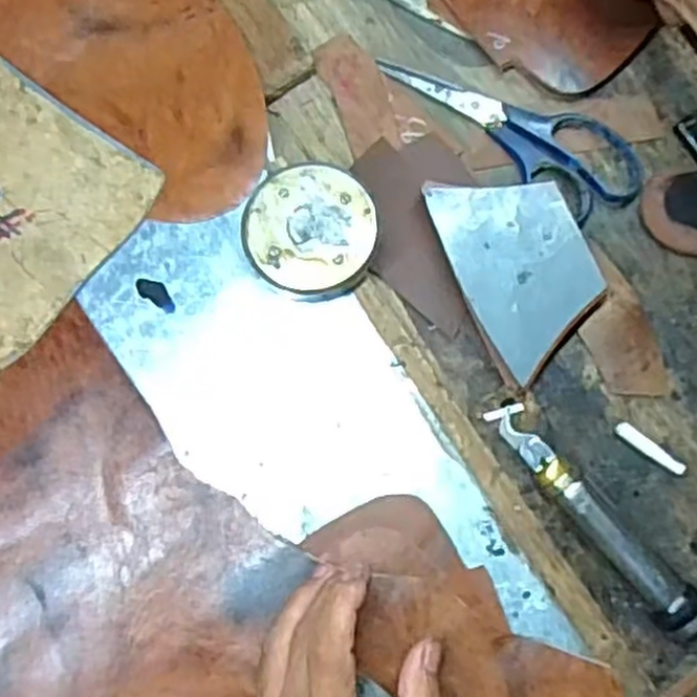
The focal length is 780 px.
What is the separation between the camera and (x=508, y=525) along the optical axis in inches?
17.21

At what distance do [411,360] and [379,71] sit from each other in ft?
0.642

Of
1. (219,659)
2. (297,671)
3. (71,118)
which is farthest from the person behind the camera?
(71,118)

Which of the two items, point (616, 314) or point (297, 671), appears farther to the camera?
point (616, 314)

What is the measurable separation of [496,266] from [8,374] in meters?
0.291

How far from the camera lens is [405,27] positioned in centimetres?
51.5

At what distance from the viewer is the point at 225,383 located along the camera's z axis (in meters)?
0.449

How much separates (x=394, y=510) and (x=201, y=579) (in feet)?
0.365

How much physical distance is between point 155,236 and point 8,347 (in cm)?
10.8

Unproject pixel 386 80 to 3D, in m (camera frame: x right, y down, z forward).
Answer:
(0.024, -0.176, 0.504)

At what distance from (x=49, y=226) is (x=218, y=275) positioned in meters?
0.107

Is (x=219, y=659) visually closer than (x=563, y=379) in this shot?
Yes

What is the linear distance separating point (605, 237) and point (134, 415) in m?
0.305

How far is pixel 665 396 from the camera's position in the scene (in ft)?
1.571

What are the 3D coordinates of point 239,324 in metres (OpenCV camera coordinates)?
(-0.064, -0.014, 0.454)

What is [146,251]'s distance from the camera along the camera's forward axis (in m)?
0.458

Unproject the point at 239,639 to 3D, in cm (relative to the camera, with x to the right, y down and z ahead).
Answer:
(-5.9, 15.3, 42.1)

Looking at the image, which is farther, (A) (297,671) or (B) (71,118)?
(B) (71,118)

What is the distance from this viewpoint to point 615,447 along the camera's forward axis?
0.471 m

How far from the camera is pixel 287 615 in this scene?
402mm

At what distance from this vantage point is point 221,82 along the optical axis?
47.4 cm

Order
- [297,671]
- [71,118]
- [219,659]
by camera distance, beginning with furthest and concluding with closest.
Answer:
[71,118], [219,659], [297,671]

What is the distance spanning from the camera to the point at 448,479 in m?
0.440
